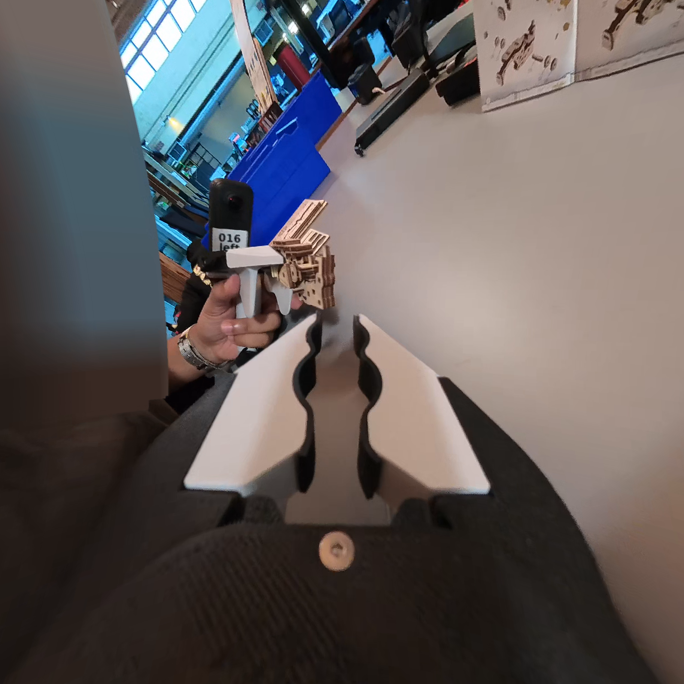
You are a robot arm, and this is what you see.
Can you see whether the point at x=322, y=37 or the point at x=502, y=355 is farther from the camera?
point at x=322, y=37
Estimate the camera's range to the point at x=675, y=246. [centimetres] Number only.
12.8
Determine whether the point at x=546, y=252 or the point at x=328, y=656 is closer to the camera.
point at x=328, y=656
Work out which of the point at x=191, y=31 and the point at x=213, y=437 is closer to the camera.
point at x=213, y=437
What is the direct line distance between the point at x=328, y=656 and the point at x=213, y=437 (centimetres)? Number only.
4.9
